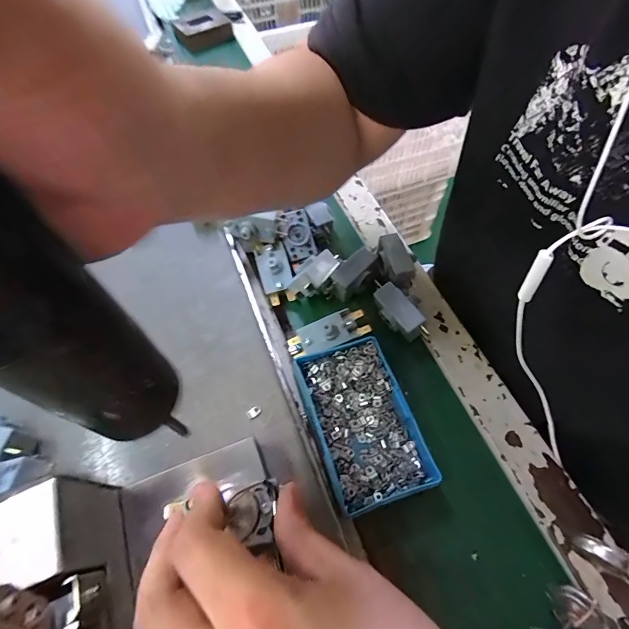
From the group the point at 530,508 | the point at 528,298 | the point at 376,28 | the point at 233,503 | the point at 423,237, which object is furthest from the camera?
the point at 423,237

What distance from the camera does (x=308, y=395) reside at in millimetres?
280

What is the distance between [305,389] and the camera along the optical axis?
282 millimetres

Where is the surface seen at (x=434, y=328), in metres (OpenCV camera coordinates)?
(0.106, 0.013, 0.325)

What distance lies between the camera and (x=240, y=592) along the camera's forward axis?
0.391 feet

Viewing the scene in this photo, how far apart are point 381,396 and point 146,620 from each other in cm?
19.3

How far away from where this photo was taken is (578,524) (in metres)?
0.245

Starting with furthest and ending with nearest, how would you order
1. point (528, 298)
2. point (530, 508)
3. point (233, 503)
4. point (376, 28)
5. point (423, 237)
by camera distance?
point (423, 237), point (530, 508), point (376, 28), point (528, 298), point (233, 503)

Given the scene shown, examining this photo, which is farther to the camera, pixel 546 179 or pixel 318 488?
pixel 318 488

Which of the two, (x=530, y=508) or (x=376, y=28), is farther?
(x=530, y=508)

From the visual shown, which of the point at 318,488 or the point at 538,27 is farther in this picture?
the point at 318,488

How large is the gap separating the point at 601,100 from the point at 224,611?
26.0cm

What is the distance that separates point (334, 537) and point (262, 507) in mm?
74

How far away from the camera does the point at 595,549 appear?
0.574 ft

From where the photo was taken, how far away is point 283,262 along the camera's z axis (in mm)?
336

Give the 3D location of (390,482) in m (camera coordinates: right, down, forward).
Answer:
(0.052, 0.115, 0.253)

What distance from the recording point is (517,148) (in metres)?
0.228

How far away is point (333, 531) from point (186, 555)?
0.124m

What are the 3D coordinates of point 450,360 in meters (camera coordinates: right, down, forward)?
(0.114, 0.038, 0.309)

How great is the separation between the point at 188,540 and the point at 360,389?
175mm

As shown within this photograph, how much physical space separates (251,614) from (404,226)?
1.154 meters

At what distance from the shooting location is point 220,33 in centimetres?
57.4

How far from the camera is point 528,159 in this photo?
0.726 feet
